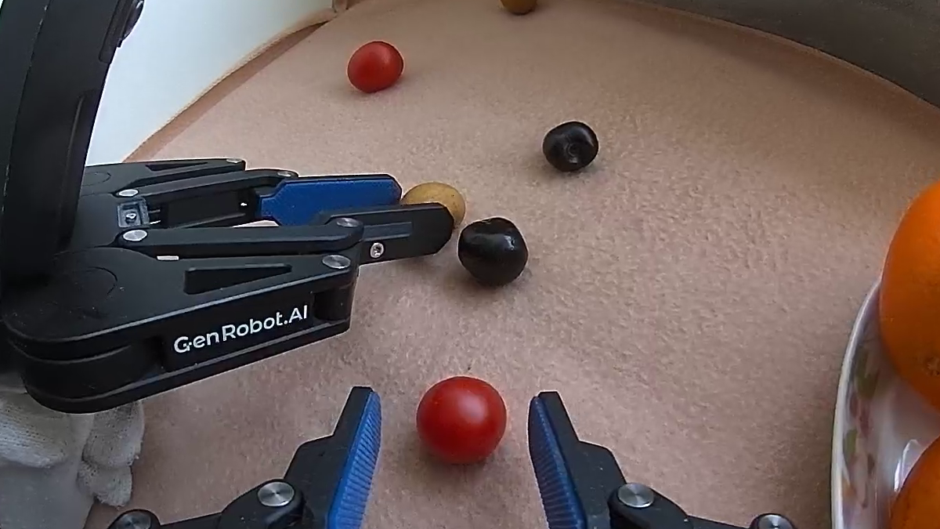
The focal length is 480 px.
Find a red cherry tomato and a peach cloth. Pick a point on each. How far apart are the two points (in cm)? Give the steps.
Red cherry tomato: at (460, 417), depth ≈ 12.5 cm
Peach cloth: at (691, 290), depth ≈ 15.4 cm
Difference in the image plane ≈ 8.8 cm
Depth difference = 15.4 − 12.5 = 2.9 cm
Distance = √(difference in the image plane² + depth difference²) = √(8.8² + 2.9²) = 9.3 cm
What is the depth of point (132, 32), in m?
0.247
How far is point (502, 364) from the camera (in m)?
0.153
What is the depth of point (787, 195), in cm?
16.5
